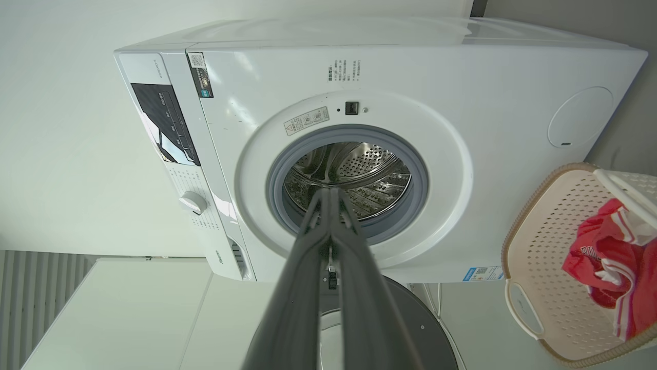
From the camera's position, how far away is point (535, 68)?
0.365 meters

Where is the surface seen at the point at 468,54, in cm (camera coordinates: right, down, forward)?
(20.1, -18.2, 35.3)

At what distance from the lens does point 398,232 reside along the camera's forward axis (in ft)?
2.024

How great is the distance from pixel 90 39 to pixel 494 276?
147.7cm

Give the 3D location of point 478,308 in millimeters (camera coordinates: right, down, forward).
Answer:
(544, 447, 891)

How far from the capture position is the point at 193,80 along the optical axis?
38.7 cm

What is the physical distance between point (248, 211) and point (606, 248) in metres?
0.615

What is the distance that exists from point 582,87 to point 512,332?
683mm

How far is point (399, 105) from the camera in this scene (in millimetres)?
414

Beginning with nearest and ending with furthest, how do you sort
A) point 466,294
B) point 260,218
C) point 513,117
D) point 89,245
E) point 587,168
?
point 587,168
point 513,117
point 260,218
point 466,294
point 89,245

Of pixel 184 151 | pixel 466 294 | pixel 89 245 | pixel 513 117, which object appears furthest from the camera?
pixel 89 245

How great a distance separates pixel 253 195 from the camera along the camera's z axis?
1.771ft

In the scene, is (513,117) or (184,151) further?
(184,151)

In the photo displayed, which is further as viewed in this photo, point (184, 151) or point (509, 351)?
point (509, 351)

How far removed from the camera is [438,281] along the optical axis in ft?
2.319

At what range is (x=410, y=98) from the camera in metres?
0.391

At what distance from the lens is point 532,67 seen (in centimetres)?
36.4

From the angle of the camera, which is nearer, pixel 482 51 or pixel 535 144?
pixel 482 51

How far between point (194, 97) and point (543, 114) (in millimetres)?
571

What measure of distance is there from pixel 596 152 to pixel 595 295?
26.5cm

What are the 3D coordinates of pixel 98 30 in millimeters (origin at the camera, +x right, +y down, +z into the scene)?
(-754, -506, 805)

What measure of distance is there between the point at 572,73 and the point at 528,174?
0.191m

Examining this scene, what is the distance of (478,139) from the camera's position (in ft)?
1.430
